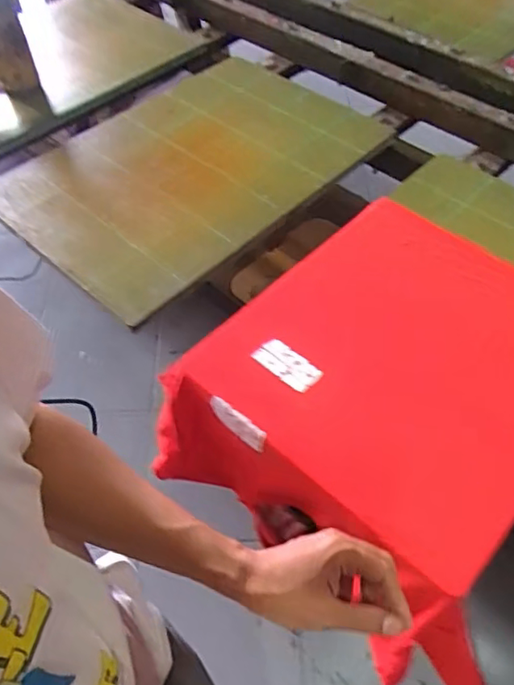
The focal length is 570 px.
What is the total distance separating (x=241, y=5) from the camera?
1191 millimetres

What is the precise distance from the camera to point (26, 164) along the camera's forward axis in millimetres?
944

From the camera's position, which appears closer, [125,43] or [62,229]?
[62,229]

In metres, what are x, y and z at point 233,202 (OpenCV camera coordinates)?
(-0.036, -0.215, 0.878)

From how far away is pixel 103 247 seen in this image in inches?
32.68

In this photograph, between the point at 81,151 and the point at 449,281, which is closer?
the point at 449,281

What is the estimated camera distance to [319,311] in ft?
2.661

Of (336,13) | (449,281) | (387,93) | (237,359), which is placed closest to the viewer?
(237,359)

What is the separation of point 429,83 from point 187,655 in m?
0.989

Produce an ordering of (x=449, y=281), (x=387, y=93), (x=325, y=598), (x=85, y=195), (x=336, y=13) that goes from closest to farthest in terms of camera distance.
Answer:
(x=325, y=598)
(x=449, y=281)
(x=85, y=195)
(x=387, y=93)
(x=336, y=13)

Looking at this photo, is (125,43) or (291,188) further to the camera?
(125,43)

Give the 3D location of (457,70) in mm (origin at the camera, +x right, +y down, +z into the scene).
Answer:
(365, -494, 1025)

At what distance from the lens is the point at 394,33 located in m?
1.124

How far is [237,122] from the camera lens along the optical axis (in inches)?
39.50

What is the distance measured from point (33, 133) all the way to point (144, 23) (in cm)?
39.1

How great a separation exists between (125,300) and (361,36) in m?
0.793

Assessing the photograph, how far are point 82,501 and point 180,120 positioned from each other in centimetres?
73.5

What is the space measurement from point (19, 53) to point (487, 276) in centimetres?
88.5

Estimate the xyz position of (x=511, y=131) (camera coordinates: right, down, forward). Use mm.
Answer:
(431, -356, 953)

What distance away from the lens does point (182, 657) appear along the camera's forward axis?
69.9cm

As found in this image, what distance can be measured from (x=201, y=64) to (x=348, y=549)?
105.2 cm

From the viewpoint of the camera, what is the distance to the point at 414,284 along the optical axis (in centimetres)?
82.1

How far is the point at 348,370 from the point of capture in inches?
30.98
